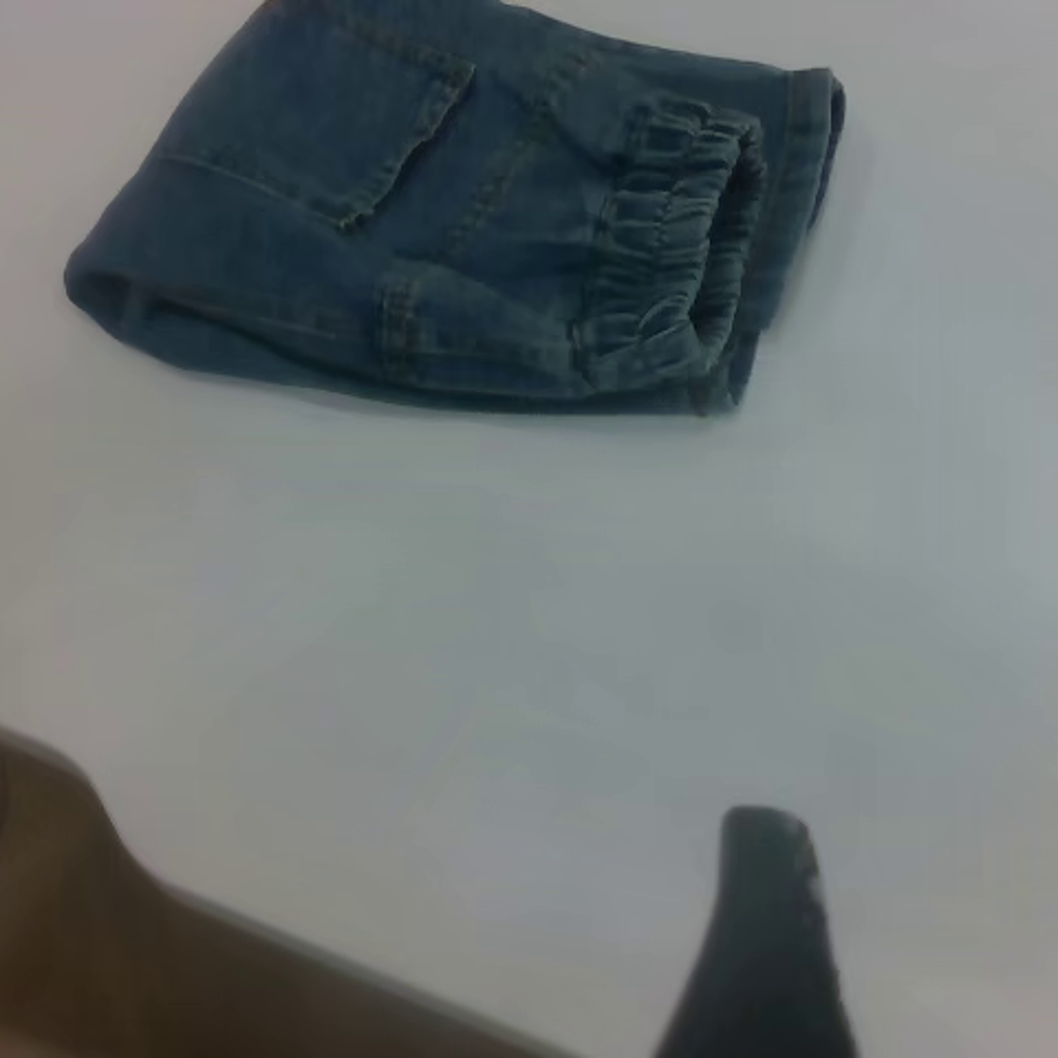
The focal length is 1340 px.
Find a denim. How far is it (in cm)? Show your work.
Location: (488, 203)
Opposite edges: (147, 157), (795, 250)
Size in pixels = √((795 - 147)² + (250 - 157)²) = 655 px
Real size ≈ 24.9 cm
Distance from the camera = focal length × real size / size in pixels = 1340 × 24.9 / 655 = 50.9 cm
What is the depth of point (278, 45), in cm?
54.7
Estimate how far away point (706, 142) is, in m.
0.487
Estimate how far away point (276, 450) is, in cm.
49.1
